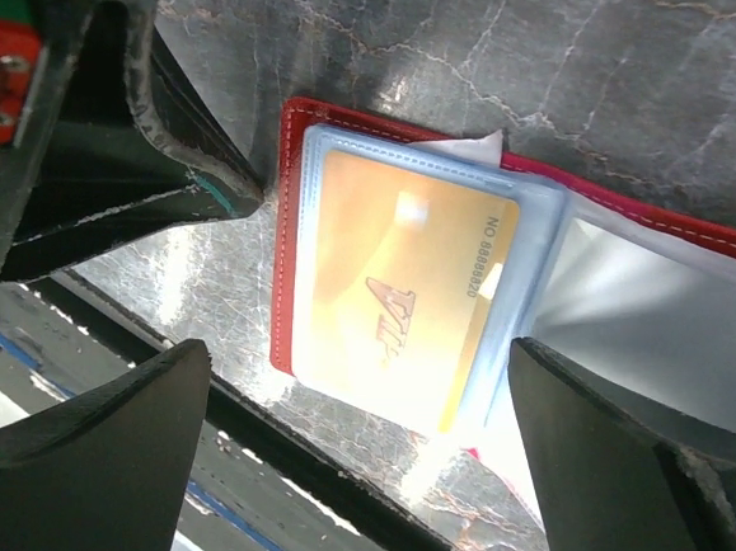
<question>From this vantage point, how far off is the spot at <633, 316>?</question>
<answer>5.4 in.</answer>
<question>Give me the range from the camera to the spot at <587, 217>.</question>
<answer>5.3 in.</answer>
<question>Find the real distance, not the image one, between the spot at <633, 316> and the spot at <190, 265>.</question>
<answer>6.3 in.</answer>
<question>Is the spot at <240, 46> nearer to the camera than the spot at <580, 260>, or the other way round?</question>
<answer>The spot at <580, 260>.</answer>
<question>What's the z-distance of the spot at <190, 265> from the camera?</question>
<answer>8.6 in.</answer>
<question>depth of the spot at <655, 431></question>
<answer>3.3 in.</answer>
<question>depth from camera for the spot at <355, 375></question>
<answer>7.3 in.</answer>
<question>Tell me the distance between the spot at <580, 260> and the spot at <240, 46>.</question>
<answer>4.5 in.</answer>
